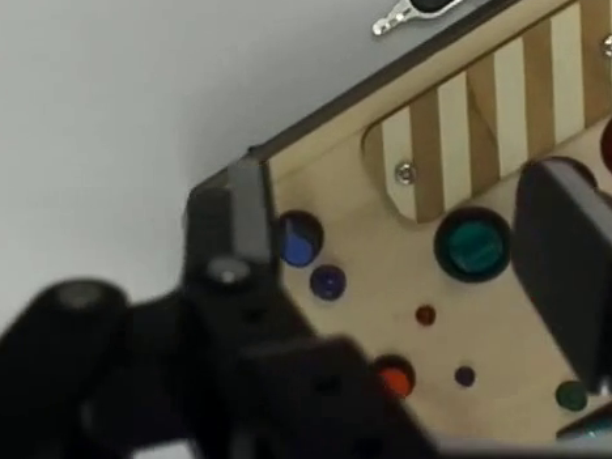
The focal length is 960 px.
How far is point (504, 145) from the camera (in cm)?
27.2
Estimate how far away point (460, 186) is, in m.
0.27
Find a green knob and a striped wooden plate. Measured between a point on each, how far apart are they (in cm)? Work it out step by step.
Green knob: at (472, 249), depth ≈ 27.6 cm
Striped wooden plate: at (506, 109), depth ≈ 27.0 cm
Difference across the image ≈ 4.1 cm
Depth difference = 27.6 − 27.0 = 0.6 cm
Straight-line distance = √(difference across the image² + depth difference²) = √(4.1² + 0.6²) = 4.1 cm
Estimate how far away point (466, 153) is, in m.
0.27
